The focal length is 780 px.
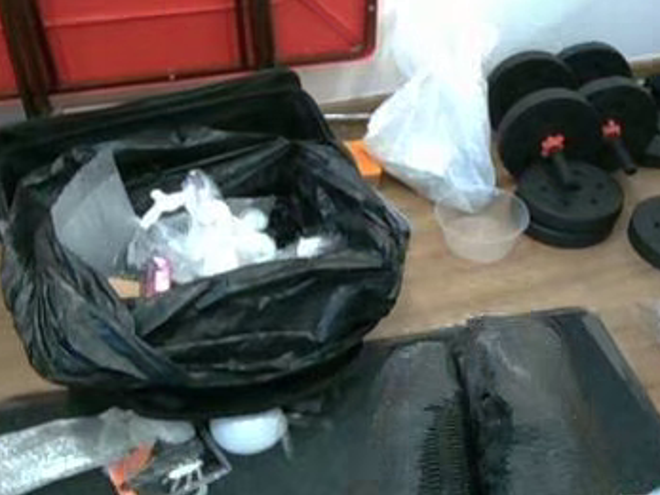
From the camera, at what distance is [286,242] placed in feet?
3.474

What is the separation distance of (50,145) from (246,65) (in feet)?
1.343

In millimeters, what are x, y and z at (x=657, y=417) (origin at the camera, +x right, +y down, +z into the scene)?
(437, 229, 997)

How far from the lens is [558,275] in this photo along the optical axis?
1.219 m

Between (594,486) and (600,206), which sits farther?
(600,206)

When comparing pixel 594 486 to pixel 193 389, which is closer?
pixel 594 486

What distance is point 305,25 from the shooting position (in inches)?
52.98

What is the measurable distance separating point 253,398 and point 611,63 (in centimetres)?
94.9

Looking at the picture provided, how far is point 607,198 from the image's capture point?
4.133 ft

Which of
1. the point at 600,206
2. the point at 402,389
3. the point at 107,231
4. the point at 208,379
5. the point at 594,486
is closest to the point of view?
the point at 594,486

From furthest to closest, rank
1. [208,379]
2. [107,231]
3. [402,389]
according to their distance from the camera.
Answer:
[107,231]
[208,379]
[402,389]

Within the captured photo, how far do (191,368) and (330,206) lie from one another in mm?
290

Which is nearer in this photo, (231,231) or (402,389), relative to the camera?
(402,389)

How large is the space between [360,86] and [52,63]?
0.540 metres

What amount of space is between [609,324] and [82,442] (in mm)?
747

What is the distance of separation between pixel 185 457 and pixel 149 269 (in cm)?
24.6

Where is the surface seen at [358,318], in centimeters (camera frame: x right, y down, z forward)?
(3.6, 8.9, 97.8)

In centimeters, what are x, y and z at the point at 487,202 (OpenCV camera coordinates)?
(27.4, -7.8, 132.4)

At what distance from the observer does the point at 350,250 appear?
38.50 inches

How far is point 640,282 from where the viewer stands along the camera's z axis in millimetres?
1201

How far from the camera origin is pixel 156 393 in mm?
938

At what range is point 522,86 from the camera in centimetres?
140.3

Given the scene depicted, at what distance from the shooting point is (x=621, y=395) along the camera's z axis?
1.026m
